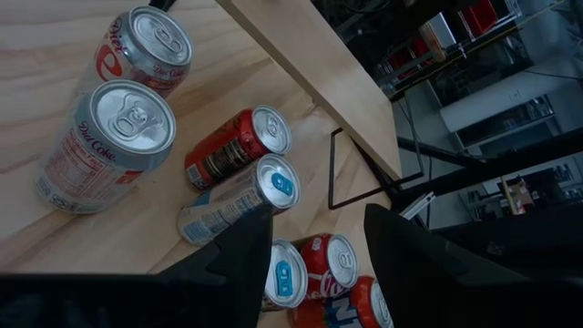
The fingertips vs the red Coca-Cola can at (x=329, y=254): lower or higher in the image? higher
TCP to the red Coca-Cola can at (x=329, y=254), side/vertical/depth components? 25 mm to the right, 127 mm down, 150 mm forward
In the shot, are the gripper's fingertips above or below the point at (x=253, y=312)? above
